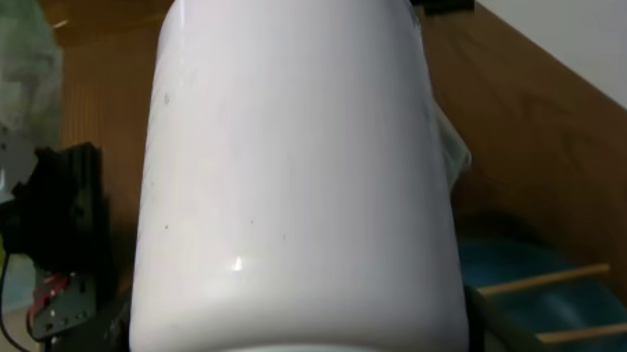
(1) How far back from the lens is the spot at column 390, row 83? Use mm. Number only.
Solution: 86
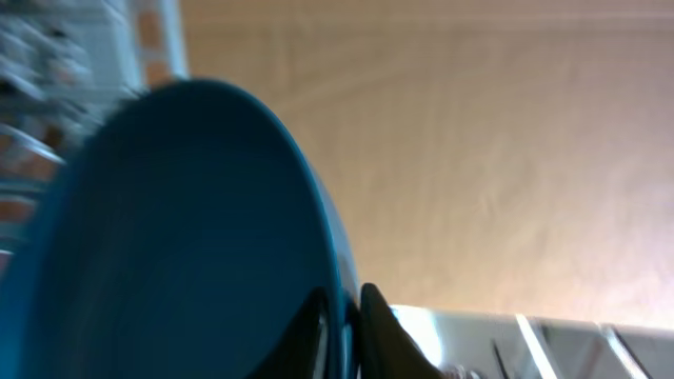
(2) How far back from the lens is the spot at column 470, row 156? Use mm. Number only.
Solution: 423
